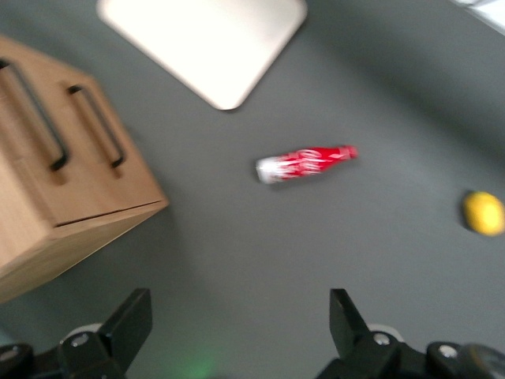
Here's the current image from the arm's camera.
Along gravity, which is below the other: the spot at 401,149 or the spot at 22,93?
The spot at 401,149.
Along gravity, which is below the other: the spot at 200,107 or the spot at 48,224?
The spot at 200,107.
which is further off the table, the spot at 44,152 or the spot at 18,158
The spot at 18,158.
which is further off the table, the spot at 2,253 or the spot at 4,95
The spot at 2,253.
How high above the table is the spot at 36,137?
26.8 cm.
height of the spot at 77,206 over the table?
26.4 cm.
